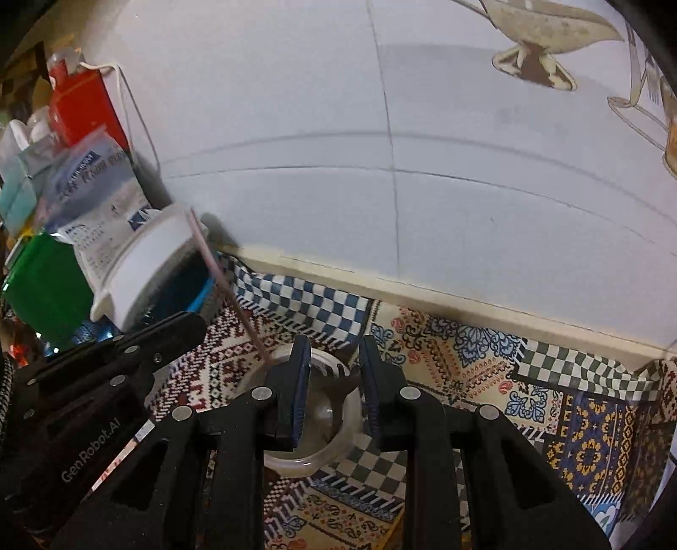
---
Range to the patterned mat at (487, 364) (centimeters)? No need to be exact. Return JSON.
{"value_cm": 22}

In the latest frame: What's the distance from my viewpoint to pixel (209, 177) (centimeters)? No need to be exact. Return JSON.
{"value_cm": 28}

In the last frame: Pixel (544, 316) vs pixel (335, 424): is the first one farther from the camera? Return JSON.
{"value": true}

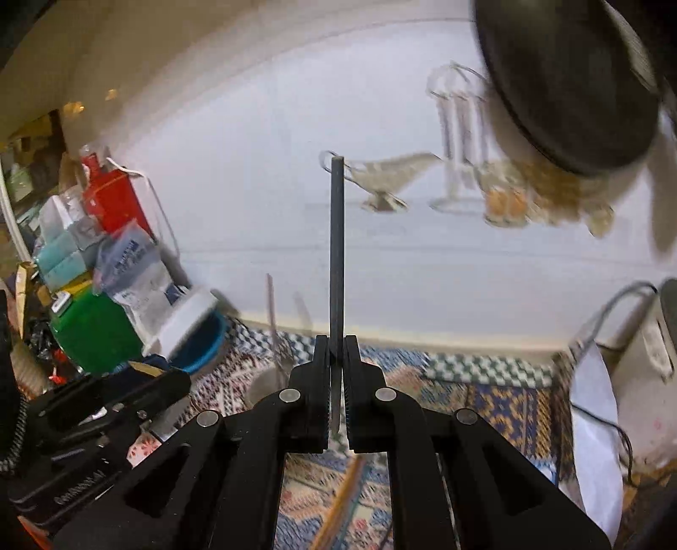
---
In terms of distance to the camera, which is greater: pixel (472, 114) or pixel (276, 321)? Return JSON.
{"value": "pixel (276, 321)"}

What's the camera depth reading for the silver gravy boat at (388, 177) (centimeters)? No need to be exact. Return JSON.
{"value_cm": 27}

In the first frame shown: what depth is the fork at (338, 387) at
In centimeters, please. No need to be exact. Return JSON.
{"value_cm": 17}

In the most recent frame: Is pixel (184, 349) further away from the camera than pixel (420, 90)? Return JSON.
{"value": true}

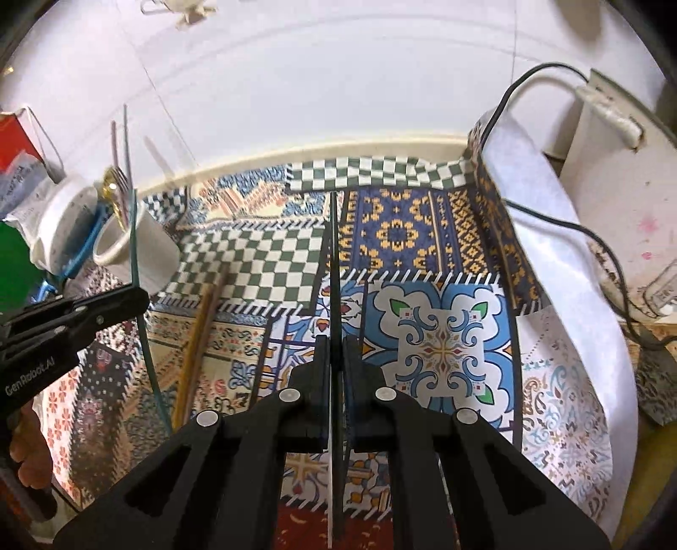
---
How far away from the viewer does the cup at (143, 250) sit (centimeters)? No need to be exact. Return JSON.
{"value_cm": 23}

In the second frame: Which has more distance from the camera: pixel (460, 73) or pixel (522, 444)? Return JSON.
{"value": "pixel (522, 444)"}

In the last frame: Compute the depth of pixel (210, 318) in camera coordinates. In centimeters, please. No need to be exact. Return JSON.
{"value_cm": 24}

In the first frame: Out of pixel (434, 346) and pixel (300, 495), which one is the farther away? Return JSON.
{"value": "pixel (434, 346)"}

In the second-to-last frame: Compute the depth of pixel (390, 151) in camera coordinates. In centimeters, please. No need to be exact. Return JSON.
{"value_cm": 25}

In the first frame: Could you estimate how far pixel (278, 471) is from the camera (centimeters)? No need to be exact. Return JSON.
{"value_cm": 13}

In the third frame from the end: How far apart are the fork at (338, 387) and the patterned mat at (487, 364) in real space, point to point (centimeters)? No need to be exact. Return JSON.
{"value_cm": 16}

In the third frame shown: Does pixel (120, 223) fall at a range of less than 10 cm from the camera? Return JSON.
{"value": false}

